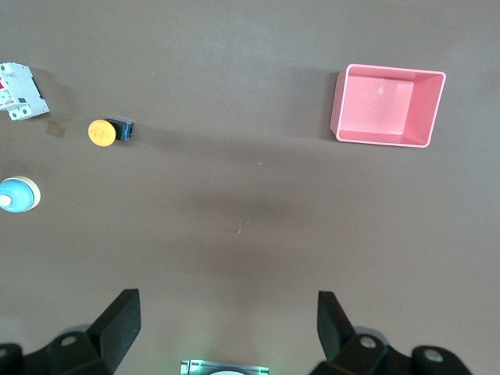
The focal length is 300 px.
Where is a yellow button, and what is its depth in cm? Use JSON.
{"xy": [101, 130], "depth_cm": 43.8}
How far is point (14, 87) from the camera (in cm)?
44.2
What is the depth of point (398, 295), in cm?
62.3
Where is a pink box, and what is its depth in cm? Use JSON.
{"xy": [384, 105], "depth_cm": 50.7}
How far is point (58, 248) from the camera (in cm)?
58.0
